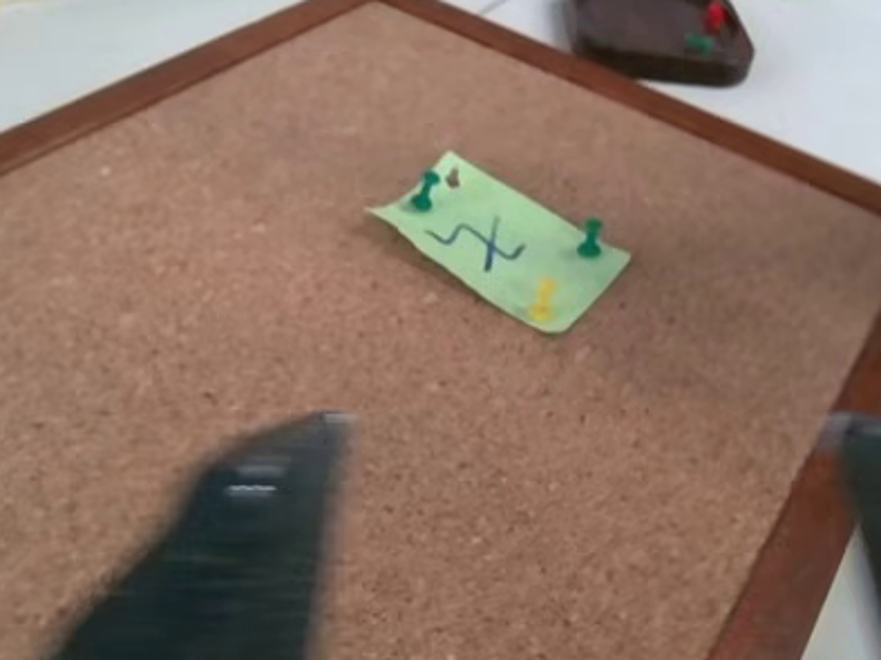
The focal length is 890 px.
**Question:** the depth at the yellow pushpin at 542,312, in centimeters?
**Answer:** ~27.3 cm.

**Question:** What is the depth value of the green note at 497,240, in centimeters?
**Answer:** ~29.5 cm.

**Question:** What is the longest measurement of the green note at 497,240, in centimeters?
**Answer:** ~7.3 cm.

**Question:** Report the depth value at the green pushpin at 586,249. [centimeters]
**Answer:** ~29.4 cm.

